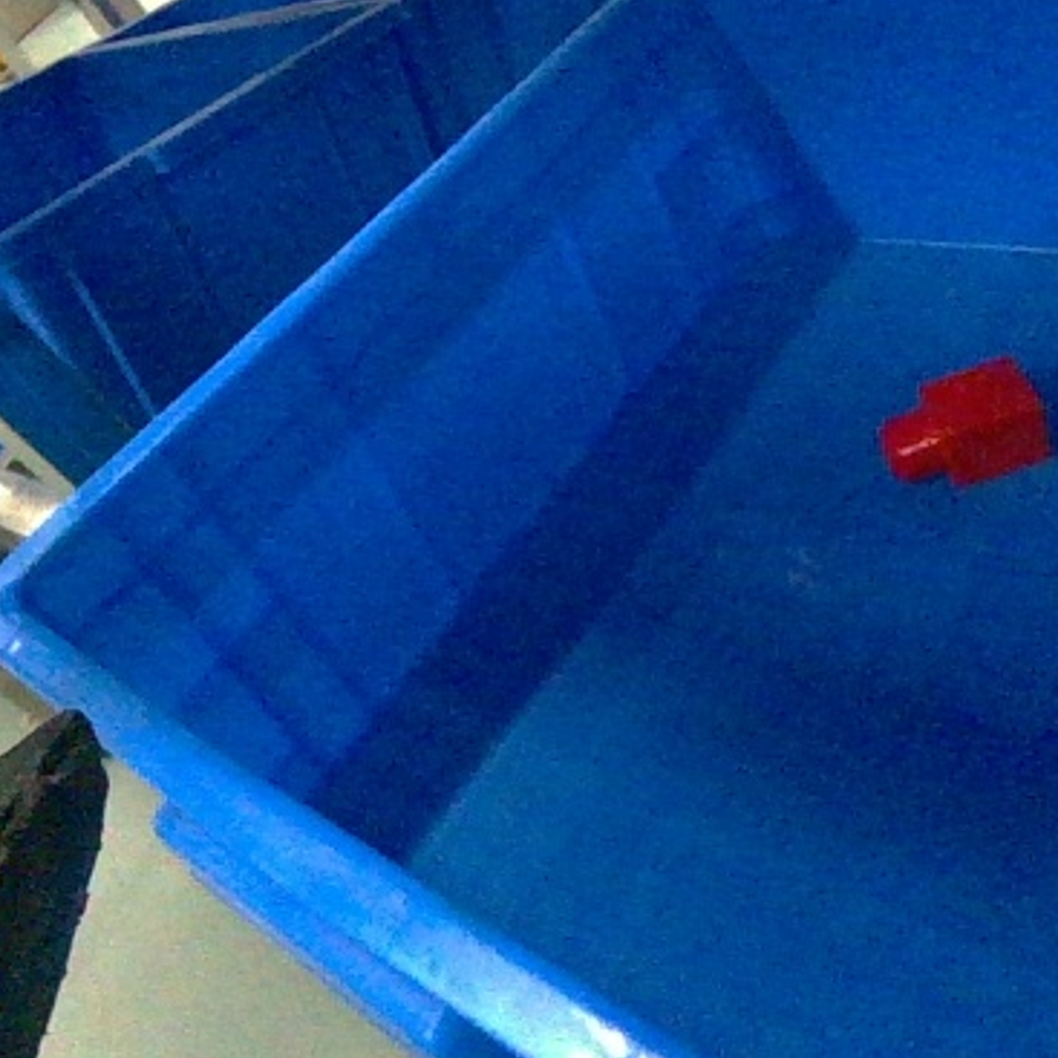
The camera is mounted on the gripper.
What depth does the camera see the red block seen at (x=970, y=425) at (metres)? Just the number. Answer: 0.431
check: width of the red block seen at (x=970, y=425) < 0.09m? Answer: yep
